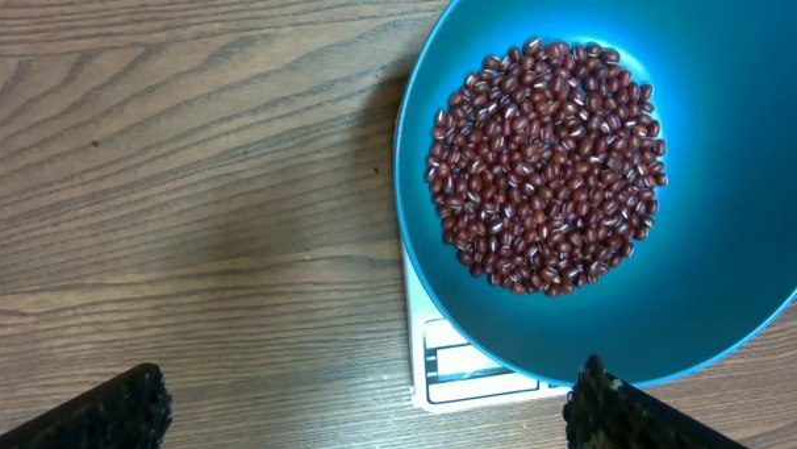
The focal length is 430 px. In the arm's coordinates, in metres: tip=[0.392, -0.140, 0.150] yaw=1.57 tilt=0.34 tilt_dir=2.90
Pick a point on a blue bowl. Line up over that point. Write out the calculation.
Blue bowl: at (693, 295)
Spot straight below the gripper: (353, 262)
Offset right in the image ≈ 0.147 m
Offset up in the image ≈ -0.001 m
Image right, in the arm's axes = (cos(yaw), sin(yaw)) = (cos(1.57), sin(1.57)) = (0.001, 1.000)
Image up, in the arm's axes = (-sin(yaw), cos(yaw)) = (-1.000, 0.001)
Move = offset right * image right + offset up * image up = 0.147 * (0.001, 1.000) + (-0.001) * (-1.000, 0.001) = (0.001, 0.147) m
Goal = tip + move = (0.392, -0.140) + (0.001, 0.147) = (0.393, 0.007) m
Distance to move = sqrt(0.001^2 + 0.147^2) = 0.147 m
Lined up before the move (within 0.02 m)? 0.147 >= 0.02, so no
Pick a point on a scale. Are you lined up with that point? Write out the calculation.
Scale: at (462, 381)
Spot straight below the gripper: (353, 262)
Offset right in the image ≈ 0.064 m
Offset up in the image ≈ -0.068 m
Image right, in the arm's axes = (cos(yaw), sin(yaw)) = (cos(1.57), sin(1.57)) = (0.001, 1.000)
Image up, in the arm's axes = (-sin(yaw), cos(yaw)) = (-1.000, 0.001)
Move = offset right * image right + offset up * image up = 0.064 * (0.001, 1.000) + (-0.068) * (-1.000, 0.001) = (0.068, 0.064) m
Goal = tip + move = (0.392, -0.140) + (0.068, 0.064) = (0.460, -0.076) m
Distance to move = sqrt(0.068^2 + 0.064^2) = 0.093 m
Lined up (within 0.02 m)? 0.093 >= 0.02, so no
